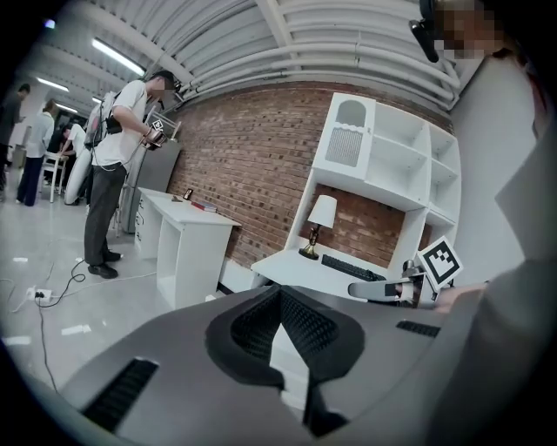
Compare the surface at x=166, y=233 with the surface at x=241, y=167: which one is closer to the camera?
A: the surface at x=166, y=233 B: the surface at x=241, y=167
A
How far does the surface at x=201, y=242 lie from the point of view of this shot?
A: 1.508 m B: 0.475 m C: 0.846 m
C
camera distance: the surface at x=277, y=155 less than the surface at x=191, y=143?
A: No B: Yes
B
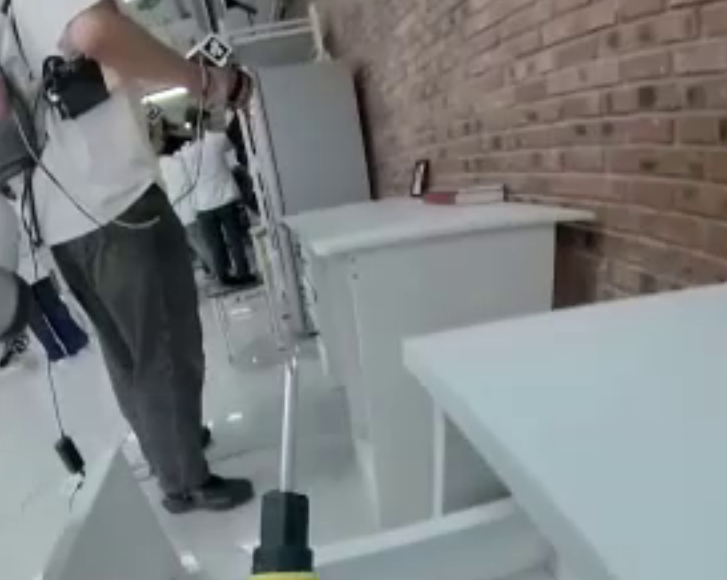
Compare the surface at x=214, y=544 with the surface at x=360, y=482: which one is closer to the camera?
A: the surface at x=360, y=482 B: the surface at x=214, y=544
B
How far does the surface at x=334, y=192 lie from the point of view of this shot?
A: 2.259 m B: 4.811 m C: 21.814 m D: 10.244 m
A
camera distance: the surface at x=169, y=493 less than the surface at x=9, y=296?
A: Yes B: No
B
